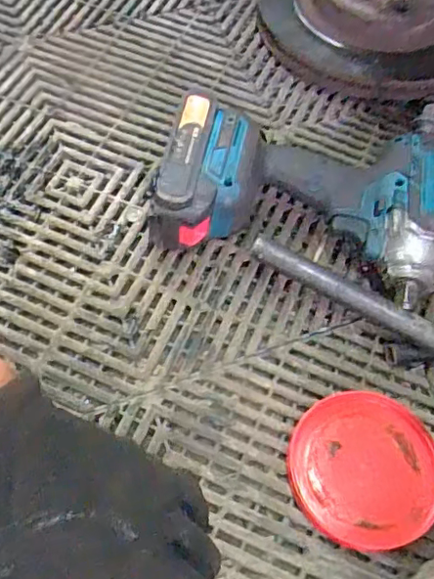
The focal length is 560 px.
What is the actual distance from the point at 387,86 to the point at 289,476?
37.0cm

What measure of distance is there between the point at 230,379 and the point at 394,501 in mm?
137

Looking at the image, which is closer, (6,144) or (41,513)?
(41,513)

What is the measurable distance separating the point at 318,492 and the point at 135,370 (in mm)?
154

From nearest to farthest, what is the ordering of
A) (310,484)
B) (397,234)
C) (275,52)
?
(310,484), (397,234), (275,52)

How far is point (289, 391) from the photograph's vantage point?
0.41 meters

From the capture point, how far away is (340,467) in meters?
0.38

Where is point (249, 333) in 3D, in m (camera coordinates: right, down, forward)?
(0.025, 0.034, 0.432)

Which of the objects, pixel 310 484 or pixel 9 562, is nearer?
pixel 9 562

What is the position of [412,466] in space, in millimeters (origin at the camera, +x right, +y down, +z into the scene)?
(134, 121, 385)

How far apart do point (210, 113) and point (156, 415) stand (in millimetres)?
227

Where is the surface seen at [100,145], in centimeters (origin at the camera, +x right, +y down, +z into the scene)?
(-10.6, -13.0, 50.6)

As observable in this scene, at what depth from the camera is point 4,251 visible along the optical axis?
0.45 m

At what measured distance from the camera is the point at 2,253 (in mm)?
447

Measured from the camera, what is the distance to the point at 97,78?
54.6 cm

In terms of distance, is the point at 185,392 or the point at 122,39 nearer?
the point at 185,392

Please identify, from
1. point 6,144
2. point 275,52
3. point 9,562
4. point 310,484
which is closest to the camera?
point 9,562

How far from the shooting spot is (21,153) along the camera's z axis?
19.57 inches

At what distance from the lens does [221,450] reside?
1.278 ft

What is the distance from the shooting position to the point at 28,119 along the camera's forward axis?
1.691 feet

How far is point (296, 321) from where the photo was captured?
1.444 ft

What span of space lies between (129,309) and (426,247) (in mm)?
225

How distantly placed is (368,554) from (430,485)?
62 mm
